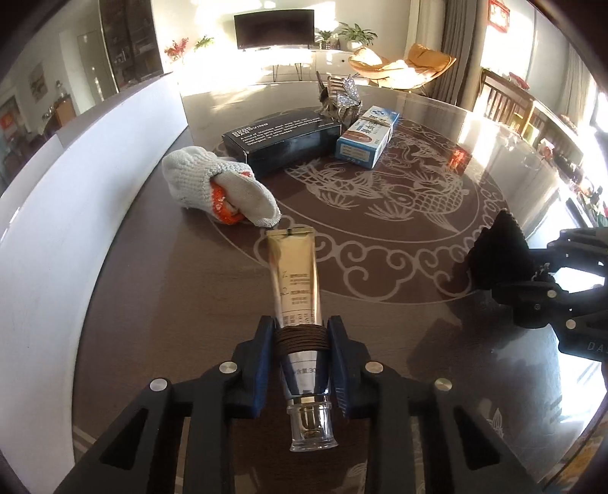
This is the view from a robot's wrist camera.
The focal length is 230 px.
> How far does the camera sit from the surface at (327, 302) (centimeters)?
about 13.5 centimetres
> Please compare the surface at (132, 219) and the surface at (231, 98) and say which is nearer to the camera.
the surface at (132, 219)
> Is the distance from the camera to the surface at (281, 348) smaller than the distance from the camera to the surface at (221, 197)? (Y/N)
Y
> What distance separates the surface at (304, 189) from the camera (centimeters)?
about 18.9 centimetres
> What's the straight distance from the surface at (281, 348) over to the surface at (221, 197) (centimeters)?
about 10.5 centimetres
